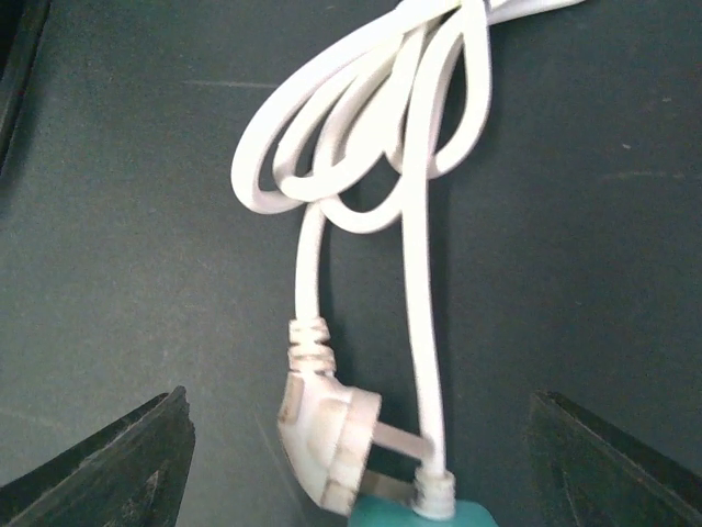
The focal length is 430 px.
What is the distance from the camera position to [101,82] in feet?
0.530

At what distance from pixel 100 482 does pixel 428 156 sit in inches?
4.48

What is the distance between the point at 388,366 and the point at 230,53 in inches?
5.17

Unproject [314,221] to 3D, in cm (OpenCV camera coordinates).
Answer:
(-1.1, -1.5, 14.7)

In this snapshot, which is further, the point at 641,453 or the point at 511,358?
the point at 511,358

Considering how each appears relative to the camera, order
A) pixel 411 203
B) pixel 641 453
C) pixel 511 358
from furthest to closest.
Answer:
pixel 511 358 → pixel 411 203 → pixel 641 453

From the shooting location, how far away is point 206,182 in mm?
157

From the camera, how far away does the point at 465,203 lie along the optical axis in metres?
0.157

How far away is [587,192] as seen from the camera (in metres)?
0.158

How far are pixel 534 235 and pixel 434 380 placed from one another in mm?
67

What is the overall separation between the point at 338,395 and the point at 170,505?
0.173ft

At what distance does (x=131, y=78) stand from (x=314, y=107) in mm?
77

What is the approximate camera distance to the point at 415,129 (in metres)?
0.131

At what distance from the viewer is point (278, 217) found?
0.155 m

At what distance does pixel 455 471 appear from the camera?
0.145 meters

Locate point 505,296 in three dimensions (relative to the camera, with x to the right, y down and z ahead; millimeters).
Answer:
(56, 11, 153)

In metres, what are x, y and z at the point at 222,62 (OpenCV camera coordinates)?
(-0.048, -0.078, 0.163)

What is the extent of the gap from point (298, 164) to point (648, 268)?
0.133 meters

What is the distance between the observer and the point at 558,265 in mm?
154

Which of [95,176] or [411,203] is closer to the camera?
[411,203]

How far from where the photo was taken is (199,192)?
0.513 ft

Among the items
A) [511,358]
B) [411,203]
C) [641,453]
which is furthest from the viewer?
[511,358]
